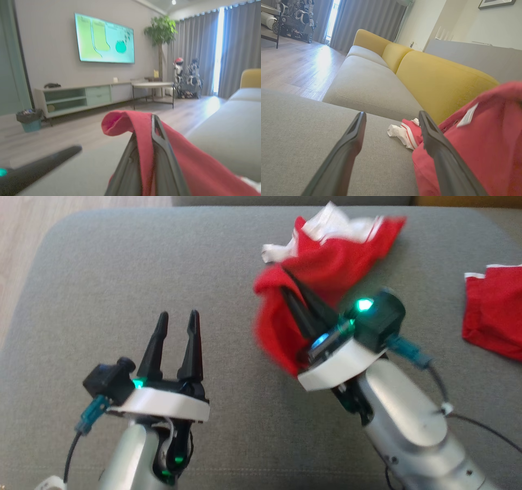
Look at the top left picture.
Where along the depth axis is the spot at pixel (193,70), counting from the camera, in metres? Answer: ~3.222 m
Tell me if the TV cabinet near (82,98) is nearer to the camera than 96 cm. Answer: No
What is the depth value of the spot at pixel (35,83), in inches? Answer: ~80.7 in
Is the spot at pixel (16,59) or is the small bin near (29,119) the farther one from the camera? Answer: The spot at pixel (16,59)
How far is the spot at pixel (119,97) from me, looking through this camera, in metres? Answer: ~2.584 m
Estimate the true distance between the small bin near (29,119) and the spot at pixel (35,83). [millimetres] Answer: ~631 mm
